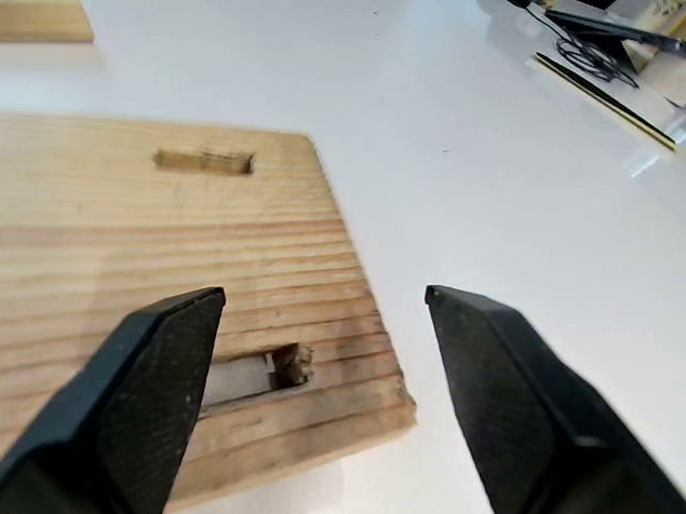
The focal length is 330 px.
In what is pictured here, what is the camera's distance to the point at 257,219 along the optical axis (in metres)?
0.131

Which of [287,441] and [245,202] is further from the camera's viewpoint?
[245,202]

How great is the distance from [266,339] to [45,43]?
0.688 feet

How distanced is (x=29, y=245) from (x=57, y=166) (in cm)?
3.4

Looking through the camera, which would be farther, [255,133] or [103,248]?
[255,133]

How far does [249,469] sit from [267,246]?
0.241 feet

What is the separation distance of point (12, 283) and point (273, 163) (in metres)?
0.101

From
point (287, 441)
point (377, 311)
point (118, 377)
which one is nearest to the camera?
point (118, 377)

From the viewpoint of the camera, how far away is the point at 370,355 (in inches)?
4.41

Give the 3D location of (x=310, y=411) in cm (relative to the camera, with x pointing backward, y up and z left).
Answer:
(-9.6, -4.7, 1.0)

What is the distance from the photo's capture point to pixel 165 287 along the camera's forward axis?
10.5 centimetres

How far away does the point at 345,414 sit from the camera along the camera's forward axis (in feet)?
0.323

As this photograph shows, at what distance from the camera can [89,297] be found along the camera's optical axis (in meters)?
0.097

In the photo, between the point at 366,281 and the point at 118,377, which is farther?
the point at 366,281

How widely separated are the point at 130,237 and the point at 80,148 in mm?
44

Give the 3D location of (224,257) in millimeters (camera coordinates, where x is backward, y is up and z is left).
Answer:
(-118, 0, 43)

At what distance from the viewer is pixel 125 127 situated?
134mm

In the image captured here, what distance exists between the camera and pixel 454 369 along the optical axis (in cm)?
8.4

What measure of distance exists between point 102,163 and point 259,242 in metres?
0.064

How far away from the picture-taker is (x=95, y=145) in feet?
0.411

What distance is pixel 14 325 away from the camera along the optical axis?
3.41 inches

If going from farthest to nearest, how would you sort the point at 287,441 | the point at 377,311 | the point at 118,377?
the point at 377,311 > the point at 287,441 > the point at 118,377

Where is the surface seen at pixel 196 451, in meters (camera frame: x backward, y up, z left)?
(-0.082, -0.051, 0.038)
